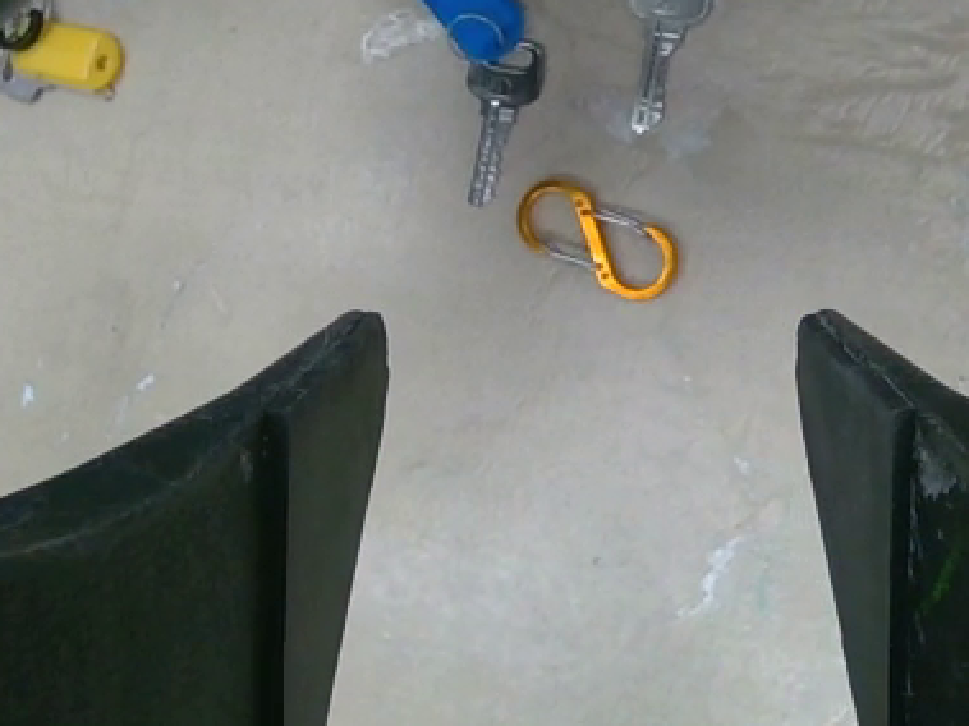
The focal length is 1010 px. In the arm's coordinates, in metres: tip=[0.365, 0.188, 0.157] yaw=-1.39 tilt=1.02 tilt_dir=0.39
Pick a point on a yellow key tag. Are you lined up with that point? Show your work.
Yellow key tag: at (72, 57)
Going straight down, the gripper lands at: (759, 322)
Offset right in the picture ≈ -0.244 m
Offset up in the picture ≈ 0.095 m
Picture right, in the arm's axes = (cos(yaw), sin(yaw)) = (cos(-1.39), sin(-1.39)) = (0.180, -0.984)
Picture up, in the arm's axes = (-sin(yaw), cos(yaw)) = (0.984, 0.180)
Move = offset right * picture right + offset up * picture up = -0.244 * (0.180, -0.984) + 0.095 * (0.984, 0.180) = (0.050, 0.257) m
Target = tip + move = (0.365, 0.188) + (0.050, 0.257) = (0.415, 0.445) m
Distance to move = sqrt(0.050^2 + 0.257^2) = 0.262 m
Lined up (within 0.02 m)? 0.262 >= 0.02, so no
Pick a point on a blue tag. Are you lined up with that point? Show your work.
Blue tag: at (481, 14)
Going straight down, the gripper lands at: (759, 322)
Offset right in the picture ≈ -0.080 m
Offset up in the picture ≈ 0.094 m
Picture right, in the arm's axes = (cos(yaw), sin(yaw)) = (cos(-1.39), sin(-1.39)) = (0.180, -0.984)
Picture up, in the arm's axes = (-sin(yaw), cos(yaw)) = (0.984, 0.180)
Move = offset right * picture right + offset up * picture up = -0.080 * (0.180, -0.984) + 0.094 * (0.984, 0.180) = (0.078, 0.096) m
Target = tip + move = (0.365, 0.188) + (0.078, 0.096) = (0.443, 0.284) m
Distance to move = sqrt(0.078^2 + 0.096^2) = 0.124 m
Lined up (within 0.02 m)? 0.124 >= 0.02, so no
